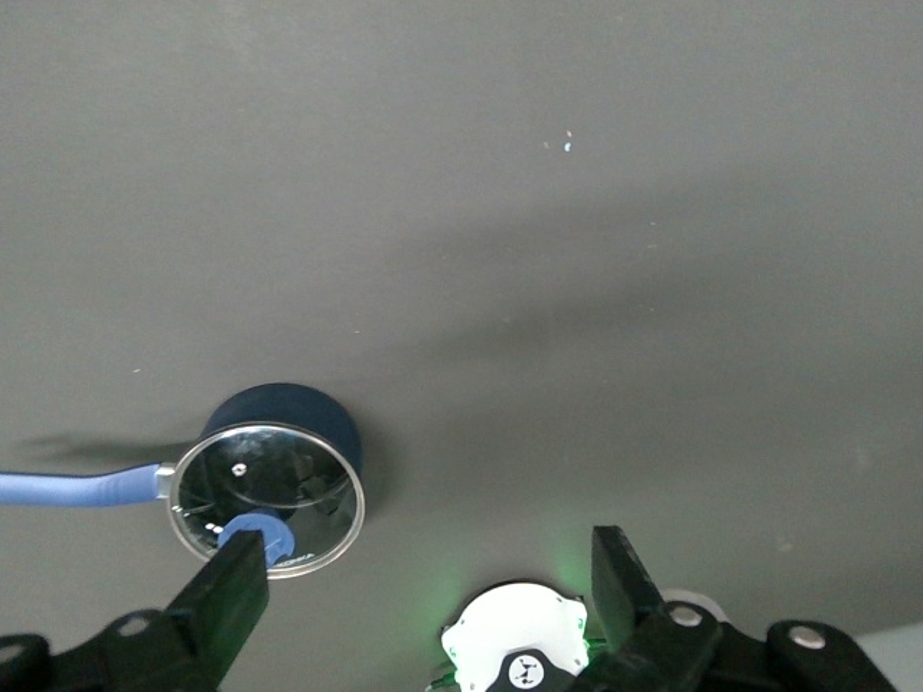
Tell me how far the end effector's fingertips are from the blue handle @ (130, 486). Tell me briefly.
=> Around 449 millimeters, I'd say.
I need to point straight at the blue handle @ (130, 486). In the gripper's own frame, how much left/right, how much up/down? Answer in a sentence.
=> You'd move 293 millimeters to the left and 88 millimeters down.
